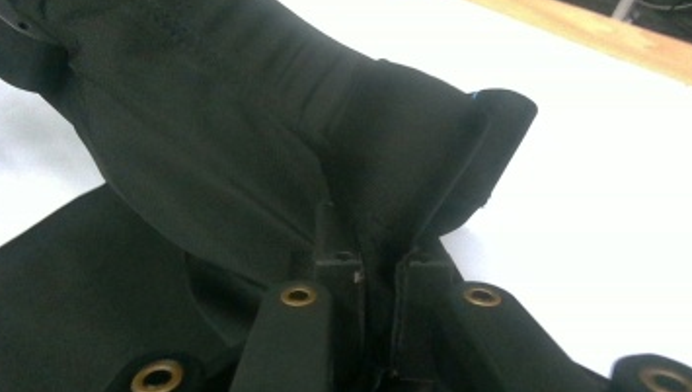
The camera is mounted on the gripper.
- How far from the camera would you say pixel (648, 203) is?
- approx. 0.228 metres
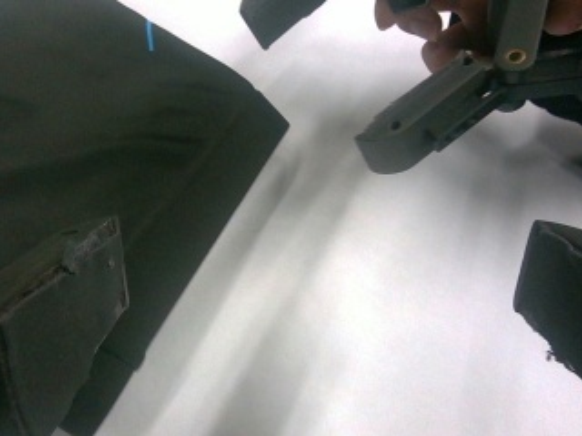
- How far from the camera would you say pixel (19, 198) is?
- approx. 0.163 metres
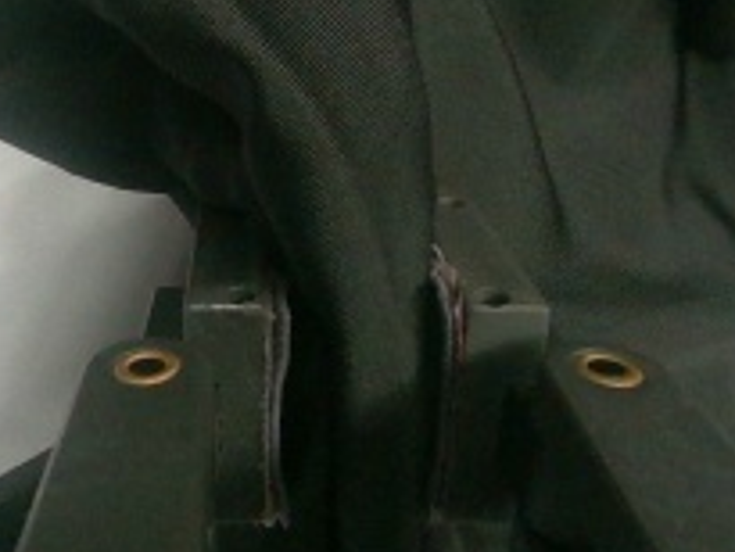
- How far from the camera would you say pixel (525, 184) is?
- approx. 0.150 metres
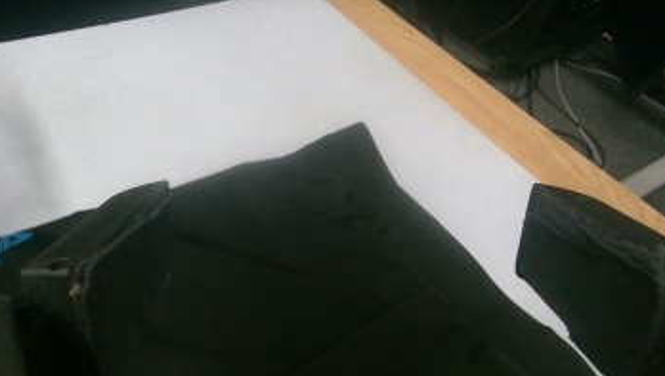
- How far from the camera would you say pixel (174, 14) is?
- approx. 0.441 metres
